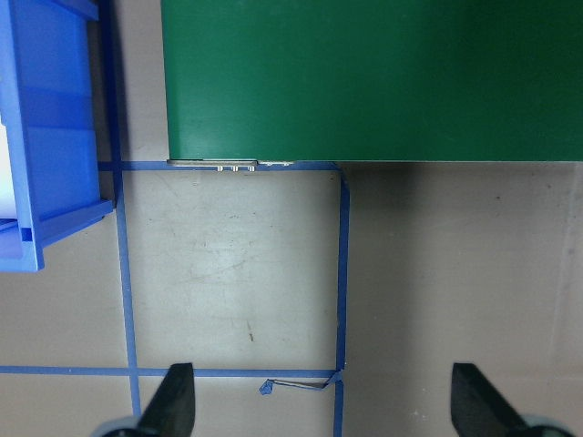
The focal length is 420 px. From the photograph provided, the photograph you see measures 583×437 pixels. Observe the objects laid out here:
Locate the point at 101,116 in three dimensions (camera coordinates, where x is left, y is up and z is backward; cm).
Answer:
(19.7, 10.7, -43.3)

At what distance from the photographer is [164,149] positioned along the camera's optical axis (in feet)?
1.44

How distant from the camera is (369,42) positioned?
0.35 meters

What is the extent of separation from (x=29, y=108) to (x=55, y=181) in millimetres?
64

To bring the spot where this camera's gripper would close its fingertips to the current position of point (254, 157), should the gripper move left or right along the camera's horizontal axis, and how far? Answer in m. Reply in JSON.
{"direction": "left", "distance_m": 0.047}

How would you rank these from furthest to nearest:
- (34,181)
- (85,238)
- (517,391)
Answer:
(517,391) → (85,238) → (34,181)

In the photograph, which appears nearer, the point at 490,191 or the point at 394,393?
the point at 490,191

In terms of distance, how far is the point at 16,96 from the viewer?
0.972 ft

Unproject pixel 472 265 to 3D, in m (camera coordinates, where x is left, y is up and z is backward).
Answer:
(-0.194, -0.049, -0.459)

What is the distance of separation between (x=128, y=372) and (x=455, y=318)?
379 millimetres

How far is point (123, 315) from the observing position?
0.48 meters

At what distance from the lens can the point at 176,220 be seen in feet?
1.49

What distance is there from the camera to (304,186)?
444 mm

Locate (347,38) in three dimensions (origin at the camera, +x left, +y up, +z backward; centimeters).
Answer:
(-4.4, 15.1, -35.0)

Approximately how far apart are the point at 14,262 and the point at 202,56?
21.9 cm

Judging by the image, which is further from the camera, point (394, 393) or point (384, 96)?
point (394, 393)

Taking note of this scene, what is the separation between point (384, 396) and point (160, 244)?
0.31 m

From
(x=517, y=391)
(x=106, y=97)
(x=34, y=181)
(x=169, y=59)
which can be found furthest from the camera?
(x=517, y=391)

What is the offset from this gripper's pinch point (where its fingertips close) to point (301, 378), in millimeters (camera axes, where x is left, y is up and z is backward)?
(4, -126, -329)

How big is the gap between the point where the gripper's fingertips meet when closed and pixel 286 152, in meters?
0.24

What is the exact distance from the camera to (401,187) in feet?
1.45

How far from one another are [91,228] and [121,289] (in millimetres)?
75

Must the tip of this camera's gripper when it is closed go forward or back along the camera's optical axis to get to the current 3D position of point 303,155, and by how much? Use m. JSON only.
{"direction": "forward", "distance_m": 0.208}

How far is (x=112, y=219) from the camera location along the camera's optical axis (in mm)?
455

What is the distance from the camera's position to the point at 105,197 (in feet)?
1.47

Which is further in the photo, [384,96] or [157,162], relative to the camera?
[157,162]
